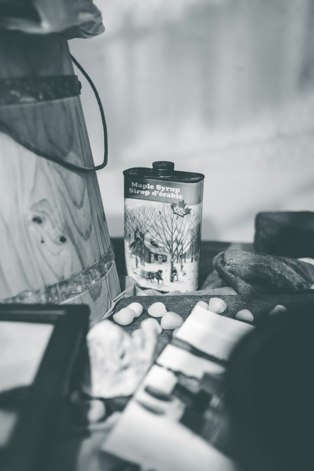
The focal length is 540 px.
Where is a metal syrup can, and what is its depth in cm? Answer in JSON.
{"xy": [163, 226], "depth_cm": 70.1}
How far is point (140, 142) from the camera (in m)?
0.915
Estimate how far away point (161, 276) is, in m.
0.726
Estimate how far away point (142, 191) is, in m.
0.702
